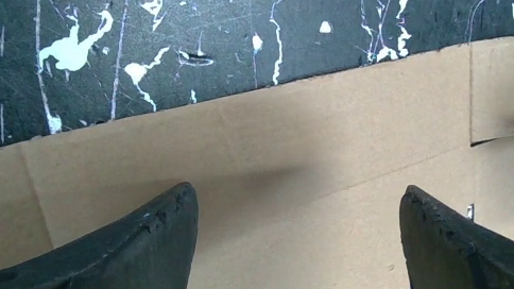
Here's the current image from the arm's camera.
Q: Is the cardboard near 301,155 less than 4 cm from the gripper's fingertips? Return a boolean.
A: true
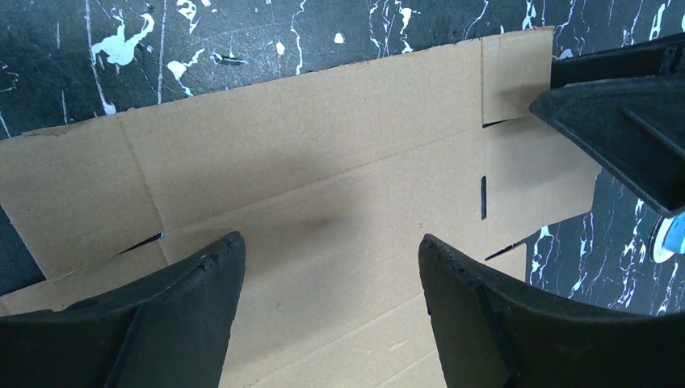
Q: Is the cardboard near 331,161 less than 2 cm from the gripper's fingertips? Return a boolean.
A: false
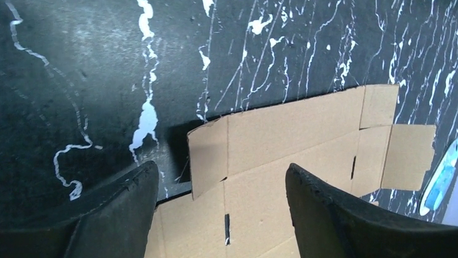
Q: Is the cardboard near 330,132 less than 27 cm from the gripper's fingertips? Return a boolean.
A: true
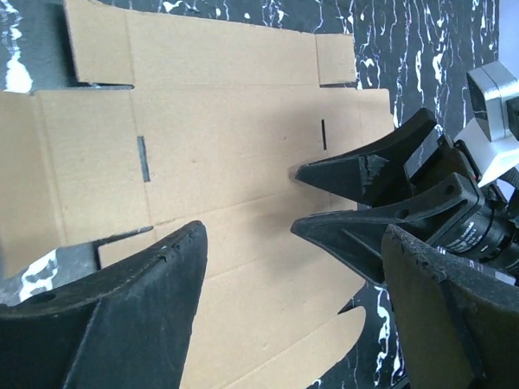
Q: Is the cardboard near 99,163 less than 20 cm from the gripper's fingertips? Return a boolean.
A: true
